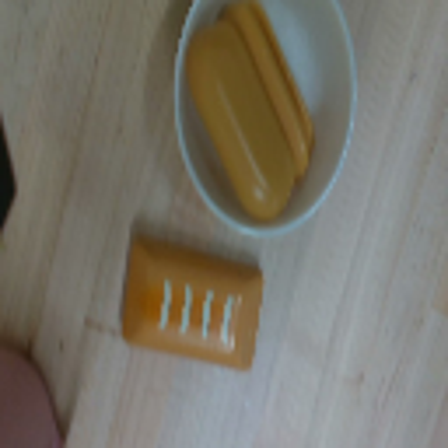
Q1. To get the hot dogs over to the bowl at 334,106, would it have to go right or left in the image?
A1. right

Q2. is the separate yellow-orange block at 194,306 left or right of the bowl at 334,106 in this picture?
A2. left

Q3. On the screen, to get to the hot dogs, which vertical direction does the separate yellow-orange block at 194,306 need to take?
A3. up

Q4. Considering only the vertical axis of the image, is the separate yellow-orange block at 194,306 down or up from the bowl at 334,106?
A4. down

